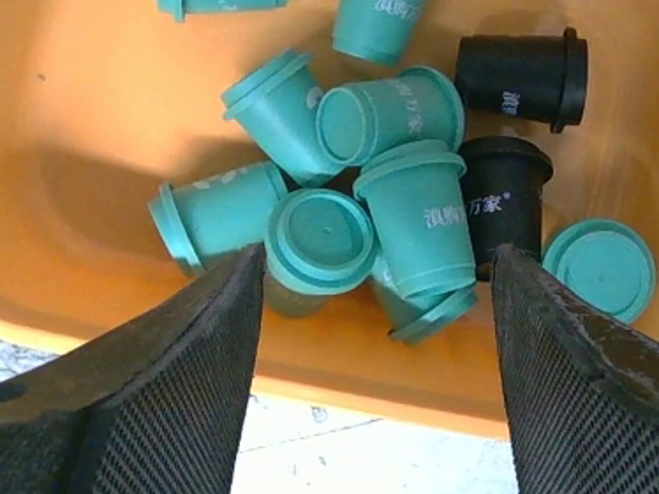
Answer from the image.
Could you tell me how far to the left or right the shallow orange plastic storage basket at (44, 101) is from the fingers? No need to be exact.
5 in to the left.
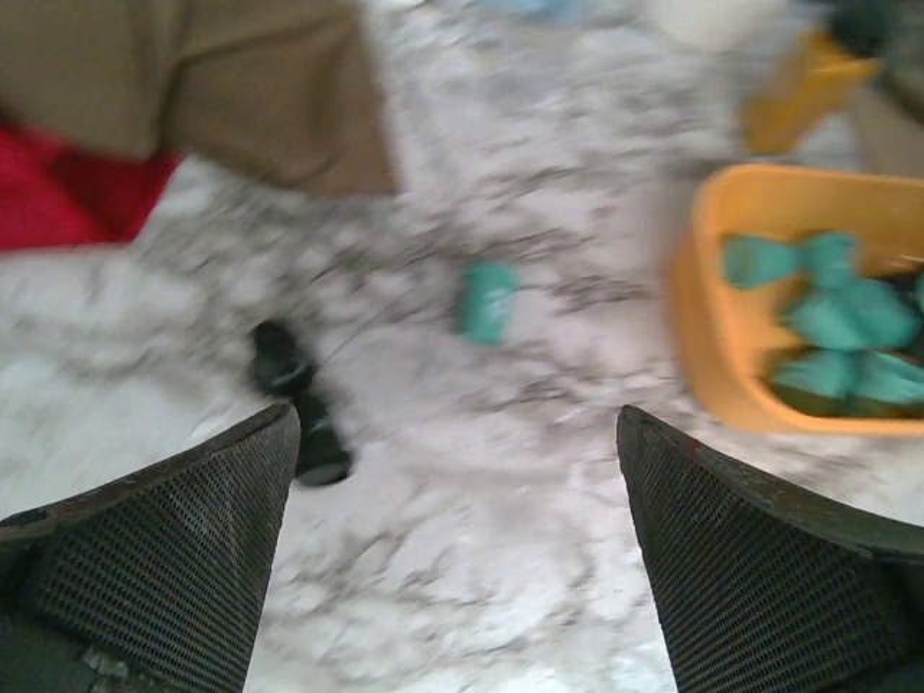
Could you tell me how far to the left or right the shallow orange plastic storage basket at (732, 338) is from the fingers? No need to be exact.
6 in to the right.
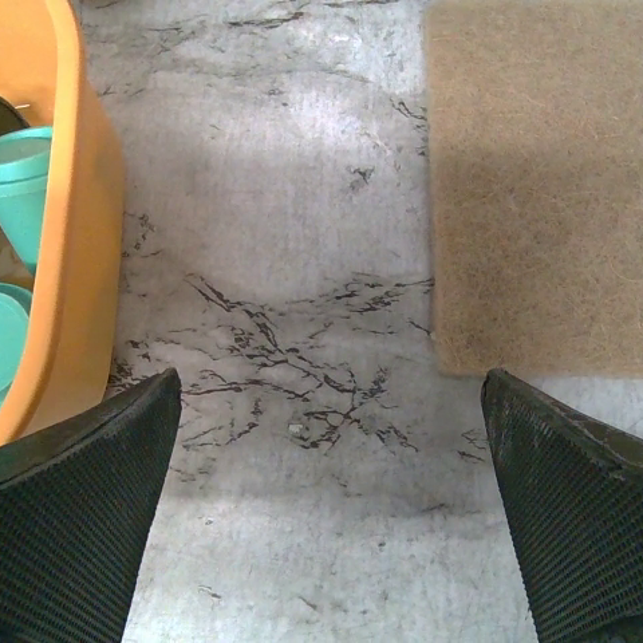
Could you tell me how far to the left or right the shallow orange plastic storage basket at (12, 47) is from the fingers? No need to be exact.
4 in to the left.
